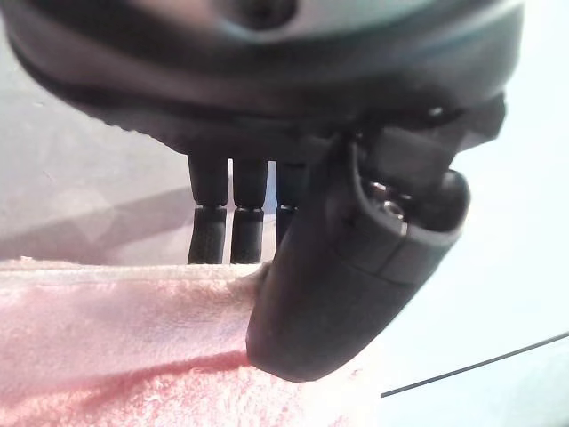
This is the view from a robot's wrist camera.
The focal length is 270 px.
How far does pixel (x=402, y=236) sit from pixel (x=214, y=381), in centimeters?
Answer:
10.9 cm.
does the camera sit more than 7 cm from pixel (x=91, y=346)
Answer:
Yes.
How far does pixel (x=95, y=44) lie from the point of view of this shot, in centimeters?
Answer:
4.3 cm.
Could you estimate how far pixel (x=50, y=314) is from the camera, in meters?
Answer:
0.108 m.
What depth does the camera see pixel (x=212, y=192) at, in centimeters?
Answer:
13.9 cm.
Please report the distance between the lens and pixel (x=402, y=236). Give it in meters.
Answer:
0.049 m.
